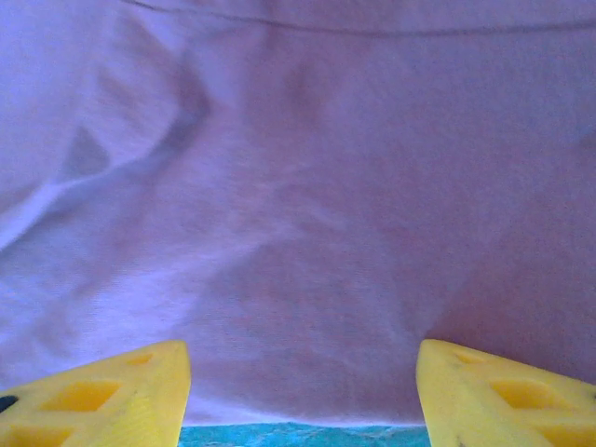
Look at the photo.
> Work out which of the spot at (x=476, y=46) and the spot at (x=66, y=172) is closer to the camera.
spot at (x=476, y=46)
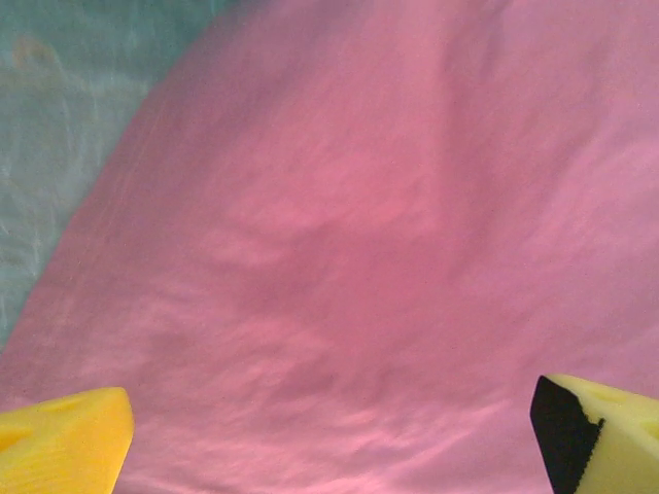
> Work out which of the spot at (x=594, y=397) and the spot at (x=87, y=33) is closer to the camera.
spot at (x=594, y=397)
